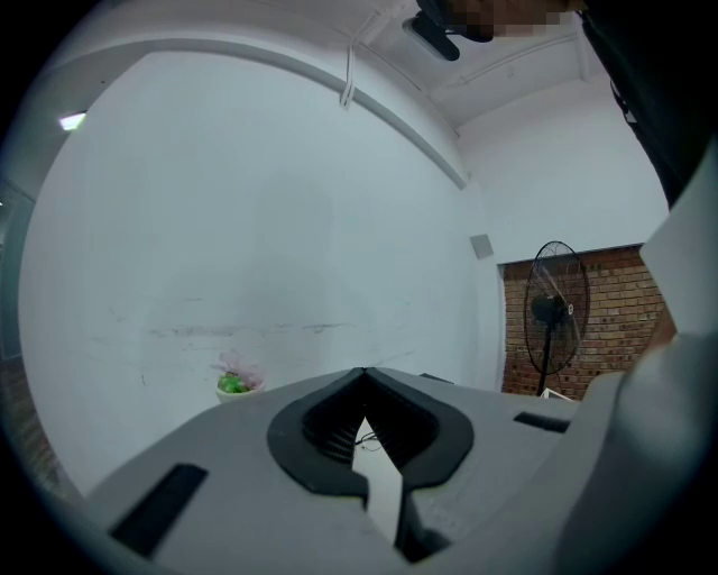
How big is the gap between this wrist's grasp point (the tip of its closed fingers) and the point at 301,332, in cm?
35.3

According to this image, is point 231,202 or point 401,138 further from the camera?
point 401,138

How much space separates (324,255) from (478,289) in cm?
133.7

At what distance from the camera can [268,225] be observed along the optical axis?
39.1 cm

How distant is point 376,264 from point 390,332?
0.835 feet

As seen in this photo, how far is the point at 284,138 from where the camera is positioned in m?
0.416

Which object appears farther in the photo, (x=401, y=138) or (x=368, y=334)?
(x=401, y=138)

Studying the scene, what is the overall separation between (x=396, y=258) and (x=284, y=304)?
1.475 feet

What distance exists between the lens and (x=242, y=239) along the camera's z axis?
0.353 m

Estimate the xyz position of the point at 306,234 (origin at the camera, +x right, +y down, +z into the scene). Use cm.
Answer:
(-14.8, -14.7, 45.1)

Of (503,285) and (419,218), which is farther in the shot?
(503,285)

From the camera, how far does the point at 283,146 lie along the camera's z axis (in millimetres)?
415

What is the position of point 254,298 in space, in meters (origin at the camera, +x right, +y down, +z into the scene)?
(-0.248, 0.027, 0.361)

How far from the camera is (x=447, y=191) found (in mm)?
1066

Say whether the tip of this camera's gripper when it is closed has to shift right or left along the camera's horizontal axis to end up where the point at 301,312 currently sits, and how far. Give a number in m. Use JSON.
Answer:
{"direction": "left", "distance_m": 0.160}

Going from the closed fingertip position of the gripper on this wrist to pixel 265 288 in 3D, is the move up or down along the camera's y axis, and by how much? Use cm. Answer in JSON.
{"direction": "up", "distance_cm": 5.0}

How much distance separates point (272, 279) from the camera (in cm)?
38.9

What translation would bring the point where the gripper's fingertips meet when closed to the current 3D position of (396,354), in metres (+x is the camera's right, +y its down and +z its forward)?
(0.131, 0.203, 0.498)

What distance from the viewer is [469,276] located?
1.131 meters

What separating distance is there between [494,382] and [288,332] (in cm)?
158.2

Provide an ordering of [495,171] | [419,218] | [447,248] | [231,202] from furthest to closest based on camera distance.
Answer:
[495,171]
[447,248]
[419,218]
[231,202]

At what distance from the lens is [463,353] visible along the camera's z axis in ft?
3.268

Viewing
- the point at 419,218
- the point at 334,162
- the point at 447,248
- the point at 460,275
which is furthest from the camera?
the point at 460,275

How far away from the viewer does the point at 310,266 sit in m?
0.450

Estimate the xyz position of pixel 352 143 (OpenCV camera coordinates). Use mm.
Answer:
(-29, -599, 582)

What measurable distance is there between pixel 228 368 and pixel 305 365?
0.717 ft

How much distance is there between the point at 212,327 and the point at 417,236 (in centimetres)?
82.8
